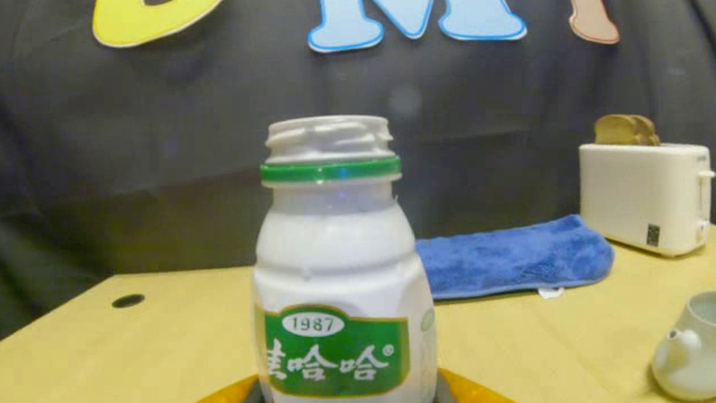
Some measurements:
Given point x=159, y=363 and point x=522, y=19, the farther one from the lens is point x=522, y=19.
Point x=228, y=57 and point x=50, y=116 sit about 41.2 centimeters from each other.
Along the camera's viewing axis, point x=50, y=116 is 51.8 centimeters out.
